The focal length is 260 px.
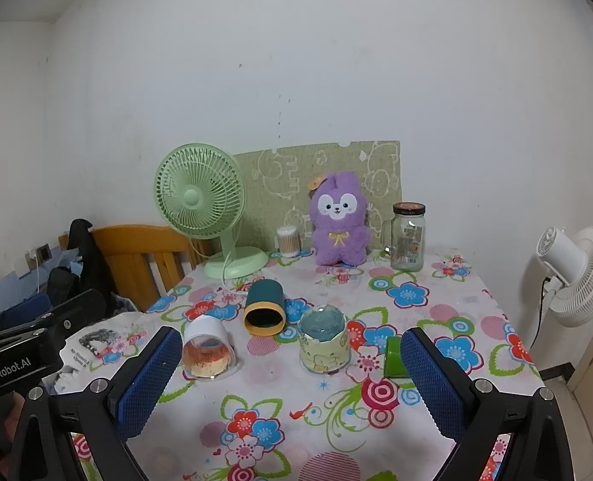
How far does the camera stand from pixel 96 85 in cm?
67.0

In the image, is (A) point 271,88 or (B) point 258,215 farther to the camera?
(B) point 258,215

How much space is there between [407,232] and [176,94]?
749mm

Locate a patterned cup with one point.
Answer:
(324, 346)

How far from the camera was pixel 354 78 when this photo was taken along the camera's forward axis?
55.4 centimetres

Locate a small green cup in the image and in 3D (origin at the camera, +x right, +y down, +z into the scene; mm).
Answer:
(392, 356), at (112, 132, 265)

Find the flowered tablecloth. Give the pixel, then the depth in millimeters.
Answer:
(335, 431), 222 millimeters

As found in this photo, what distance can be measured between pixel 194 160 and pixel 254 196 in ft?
0.798

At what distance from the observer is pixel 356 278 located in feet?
1.787

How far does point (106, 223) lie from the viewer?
866mm

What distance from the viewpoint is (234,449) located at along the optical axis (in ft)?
0.673

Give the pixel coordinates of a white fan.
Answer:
[575, 276]

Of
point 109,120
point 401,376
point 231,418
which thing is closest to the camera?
point 231,418

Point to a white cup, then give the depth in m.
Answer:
(207, 348), 0.372 m

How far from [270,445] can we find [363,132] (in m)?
0.651

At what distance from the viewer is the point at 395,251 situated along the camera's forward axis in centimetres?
54.7

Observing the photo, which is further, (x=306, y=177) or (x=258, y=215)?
(x=258, y=215)

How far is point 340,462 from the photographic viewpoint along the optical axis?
18.3 cm

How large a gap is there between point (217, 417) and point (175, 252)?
0.666 m

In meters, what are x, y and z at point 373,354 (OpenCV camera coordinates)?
(0.108, 0.157, 0.328)

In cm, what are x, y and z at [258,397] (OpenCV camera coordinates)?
(-4.6, 19.3, 27.9)

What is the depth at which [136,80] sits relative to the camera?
25.48 inches
